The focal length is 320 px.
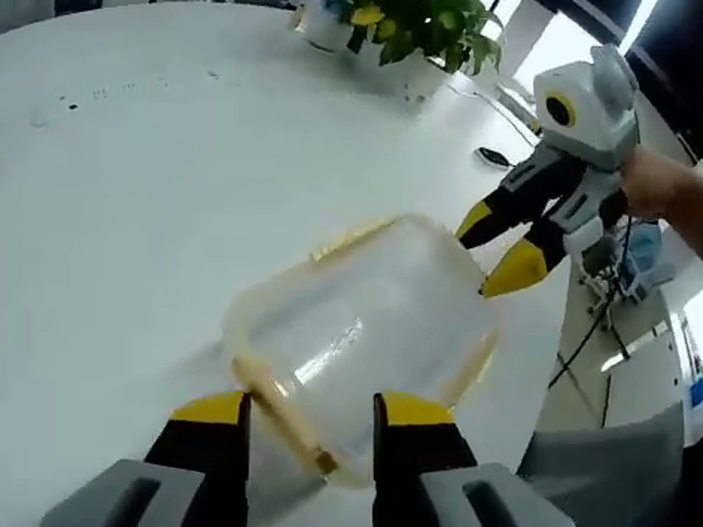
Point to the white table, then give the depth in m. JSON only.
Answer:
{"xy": [66, 222], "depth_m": 0.169}

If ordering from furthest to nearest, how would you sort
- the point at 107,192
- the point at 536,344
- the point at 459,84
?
the point at 459,84 > the point at 536,344 > the point at 107,192

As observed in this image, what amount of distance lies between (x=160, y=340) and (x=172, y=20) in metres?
0.74

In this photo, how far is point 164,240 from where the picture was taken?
0.676ft

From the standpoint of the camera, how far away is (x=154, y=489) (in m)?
0.04

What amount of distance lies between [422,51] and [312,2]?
1.143 feet

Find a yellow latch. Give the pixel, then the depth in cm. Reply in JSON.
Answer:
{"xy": [285, 413], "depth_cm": 11.5}

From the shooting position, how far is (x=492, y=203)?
0.775ft

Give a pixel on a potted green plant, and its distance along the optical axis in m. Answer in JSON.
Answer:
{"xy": [416, 6], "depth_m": 0.424}

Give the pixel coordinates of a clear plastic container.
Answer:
(364, 319)

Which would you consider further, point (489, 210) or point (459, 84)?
point (459, 84)

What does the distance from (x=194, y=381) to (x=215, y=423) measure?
102 mm

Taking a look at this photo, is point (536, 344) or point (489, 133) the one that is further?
point (489, 133)

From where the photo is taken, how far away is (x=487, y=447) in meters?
0.22

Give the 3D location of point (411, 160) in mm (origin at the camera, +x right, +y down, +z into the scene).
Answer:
(92, -151, 443)

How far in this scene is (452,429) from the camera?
0.265 ft

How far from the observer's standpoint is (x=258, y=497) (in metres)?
0.14

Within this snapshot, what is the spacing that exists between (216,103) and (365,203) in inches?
8.89

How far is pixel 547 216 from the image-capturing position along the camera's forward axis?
0.599ft

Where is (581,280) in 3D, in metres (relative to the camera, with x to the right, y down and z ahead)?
(2.425, 0.211, 2.653)

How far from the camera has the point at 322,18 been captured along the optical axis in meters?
0.60
